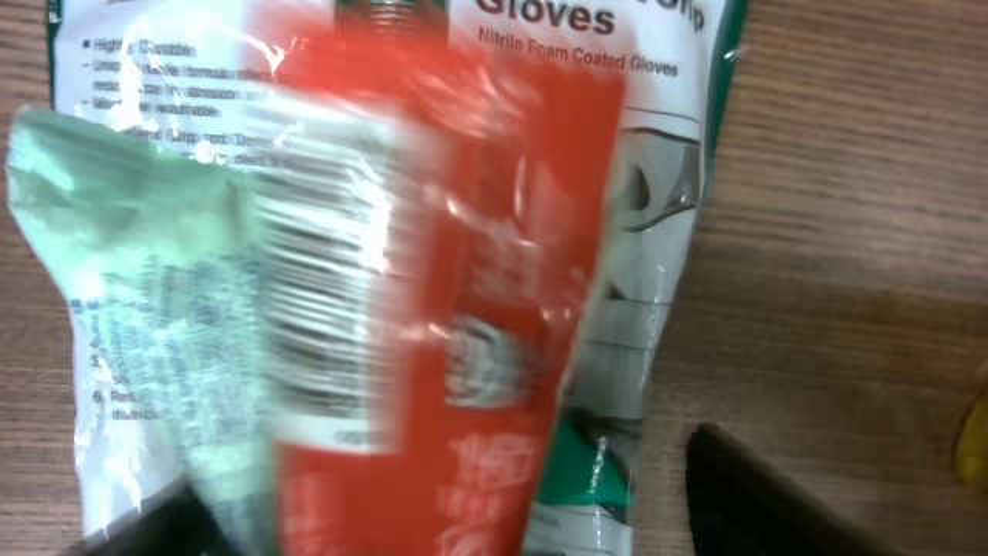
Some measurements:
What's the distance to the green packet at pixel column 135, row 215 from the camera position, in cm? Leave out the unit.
6.9

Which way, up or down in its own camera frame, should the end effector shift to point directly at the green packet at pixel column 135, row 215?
up

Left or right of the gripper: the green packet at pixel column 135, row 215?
left

